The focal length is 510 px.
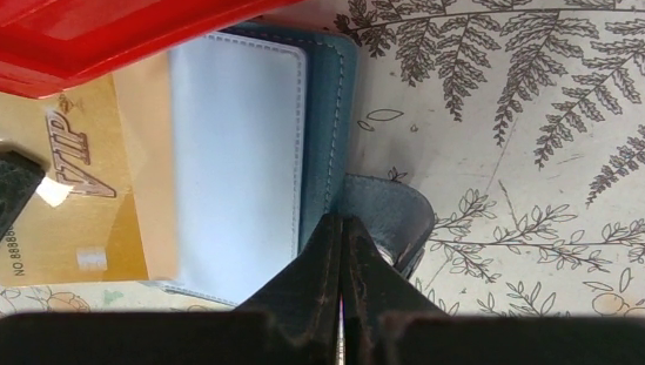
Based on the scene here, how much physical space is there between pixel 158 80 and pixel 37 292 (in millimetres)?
127

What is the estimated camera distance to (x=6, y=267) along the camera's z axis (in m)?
0.16

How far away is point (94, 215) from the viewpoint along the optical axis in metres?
0.16

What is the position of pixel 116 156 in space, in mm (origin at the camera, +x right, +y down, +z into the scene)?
(-58, -7, 145)

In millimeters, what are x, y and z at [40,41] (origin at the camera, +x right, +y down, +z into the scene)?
(-52, -26, 94)

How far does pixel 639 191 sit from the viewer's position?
12.8cm

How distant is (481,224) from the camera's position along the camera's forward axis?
5.71 inches

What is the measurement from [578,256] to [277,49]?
10.3 centimetres

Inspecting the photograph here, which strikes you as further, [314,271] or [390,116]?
[390,116]

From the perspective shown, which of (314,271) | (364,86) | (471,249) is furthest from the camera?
(471,249)

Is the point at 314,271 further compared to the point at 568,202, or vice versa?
the point at 568,202

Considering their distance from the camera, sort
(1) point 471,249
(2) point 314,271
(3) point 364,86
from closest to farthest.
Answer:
1. (2) point 314,271
2. (3) point 364,86
3. (1) point 471,249

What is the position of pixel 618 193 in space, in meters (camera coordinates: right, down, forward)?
(0.078, 0.003, 0.130)

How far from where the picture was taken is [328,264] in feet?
0.34

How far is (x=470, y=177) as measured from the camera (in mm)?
137

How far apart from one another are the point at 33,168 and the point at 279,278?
3.51 inches

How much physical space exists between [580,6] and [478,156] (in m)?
0.04

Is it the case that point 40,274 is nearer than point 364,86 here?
No

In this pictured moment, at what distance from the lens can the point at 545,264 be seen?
0.15 meters

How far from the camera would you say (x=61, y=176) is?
149mm

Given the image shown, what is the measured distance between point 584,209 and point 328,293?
0.280ft

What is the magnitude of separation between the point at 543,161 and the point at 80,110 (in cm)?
12.4

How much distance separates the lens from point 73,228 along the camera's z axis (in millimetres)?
157
